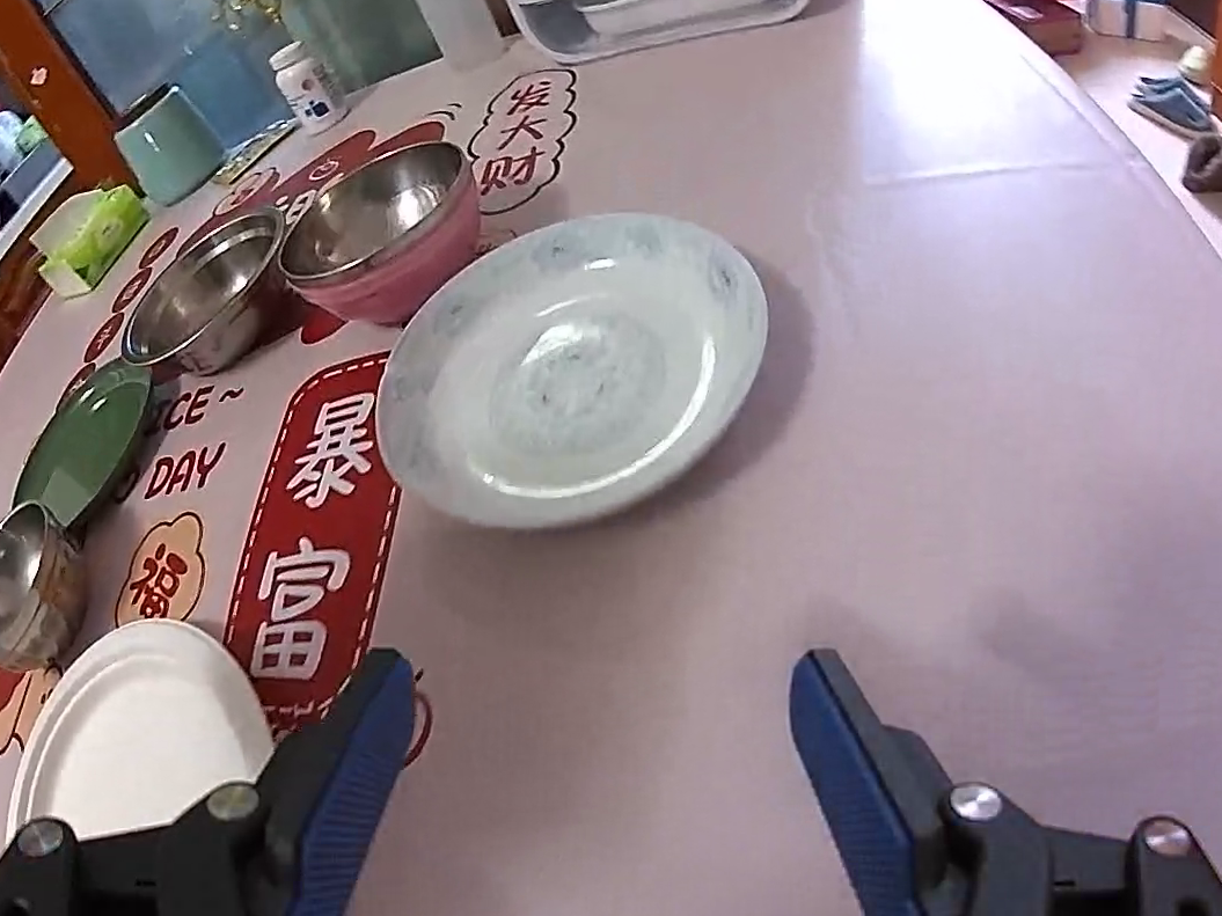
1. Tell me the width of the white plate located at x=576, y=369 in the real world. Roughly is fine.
18 centimetres
